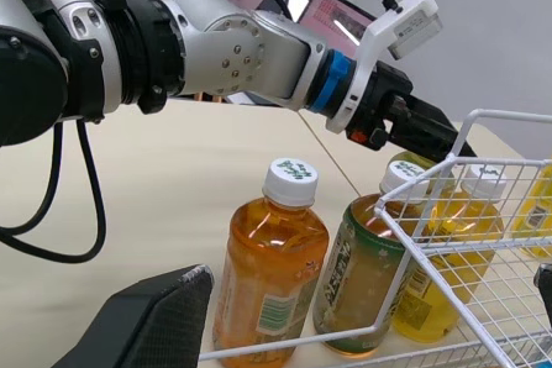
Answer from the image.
Prompt: What is the depth value of the white cap seen at [290, 183], in m? Tell me briefly.
Response: Roughly 0.264m.

Prompt: Width of the white cap seen at [290, 183] please. Use m. Tell me briefly.
Response: Roughly 0.029m.

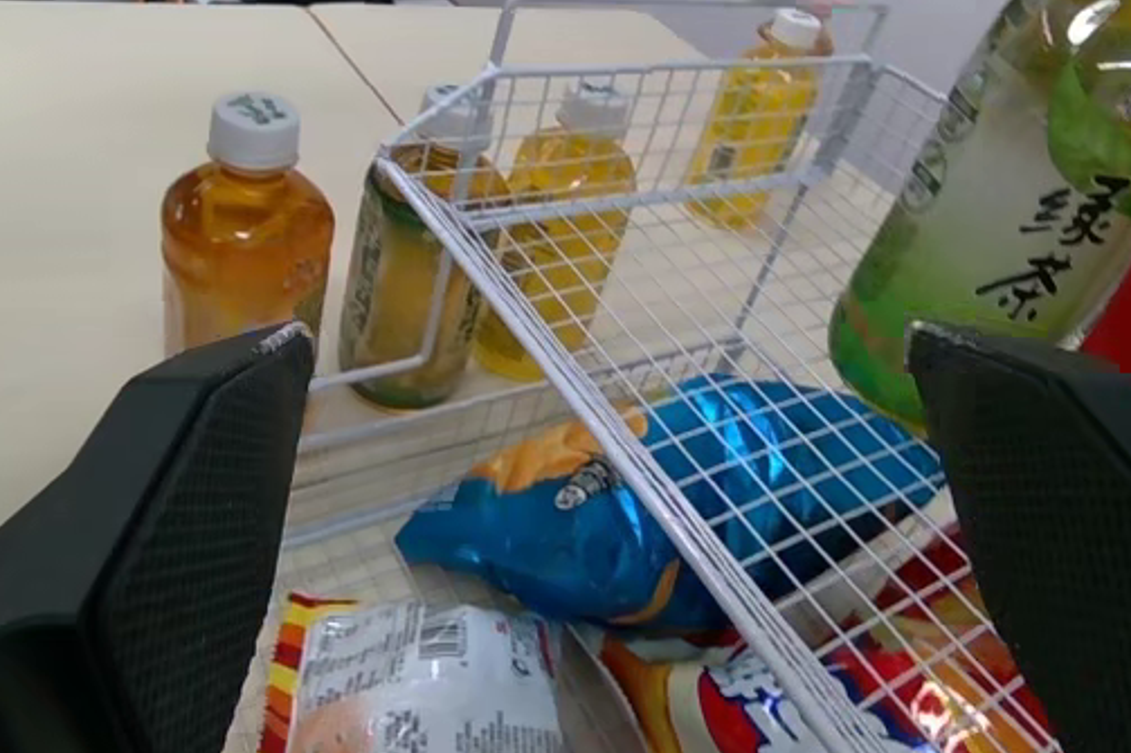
Prompt: What is the depth value of the white cap seen at [252, 124], in m? Tell me briefly.
Response: Roughly 0.289m.

